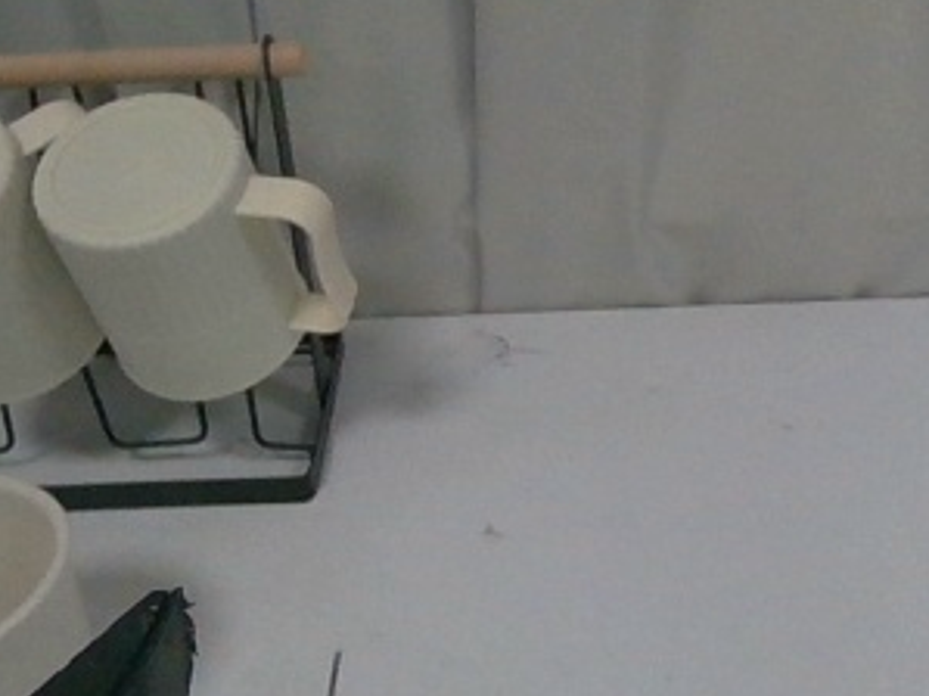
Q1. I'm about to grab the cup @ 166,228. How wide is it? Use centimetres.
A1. ~8.6 centimetres

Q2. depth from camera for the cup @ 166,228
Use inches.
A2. ~16.4 inches

